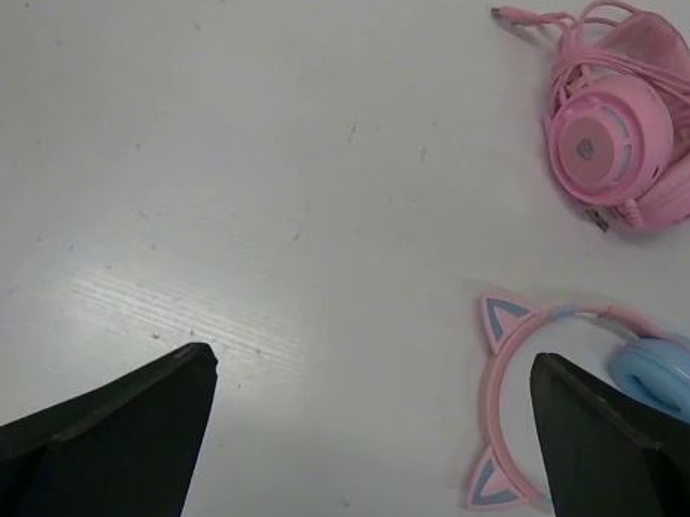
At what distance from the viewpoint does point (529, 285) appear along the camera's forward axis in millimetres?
507

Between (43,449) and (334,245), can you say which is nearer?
(43,449)

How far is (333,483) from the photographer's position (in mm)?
443

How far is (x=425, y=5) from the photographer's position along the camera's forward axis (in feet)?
1.811

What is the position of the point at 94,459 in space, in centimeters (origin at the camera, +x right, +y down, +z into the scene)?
(-4.0, 3.2, 9.4)

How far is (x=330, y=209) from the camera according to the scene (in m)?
0.492

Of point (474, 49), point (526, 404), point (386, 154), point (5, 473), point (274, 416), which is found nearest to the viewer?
point (5, 473)

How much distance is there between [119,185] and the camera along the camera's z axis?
1.536ft

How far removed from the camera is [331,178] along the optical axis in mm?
499

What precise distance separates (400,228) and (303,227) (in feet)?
0.268

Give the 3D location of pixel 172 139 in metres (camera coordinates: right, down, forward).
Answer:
(-0.136, -0.094, 0.483)

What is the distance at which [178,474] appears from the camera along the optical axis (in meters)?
0.129

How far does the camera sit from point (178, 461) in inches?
5.07

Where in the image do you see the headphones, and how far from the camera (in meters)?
[666, 376], 0.436 meters

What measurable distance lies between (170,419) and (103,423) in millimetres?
29

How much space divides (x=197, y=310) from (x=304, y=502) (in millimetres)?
168

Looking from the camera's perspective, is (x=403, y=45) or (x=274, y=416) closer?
(x=274, y=416)

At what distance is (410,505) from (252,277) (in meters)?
0.219
